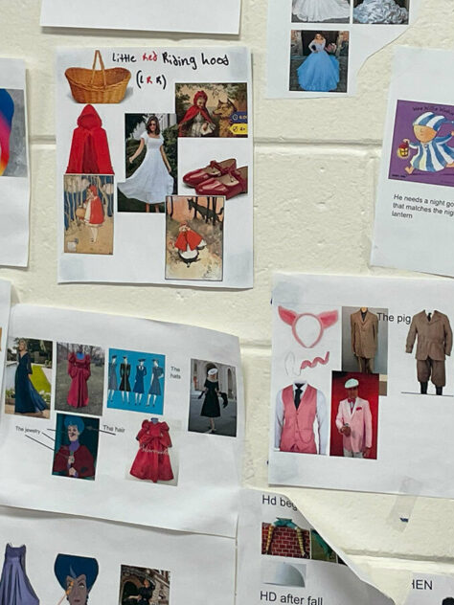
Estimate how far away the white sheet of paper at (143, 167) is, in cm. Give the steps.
Edges: (154, 47), (154, 284)
Actual size ≈ 26.4 cm
Apparent size = 284 - 47 = 237 px
Focal length ≈ 810 px
Distance = focal length × actual size / apparent size = 810 × 26.4 / 237 = 90.2 cm
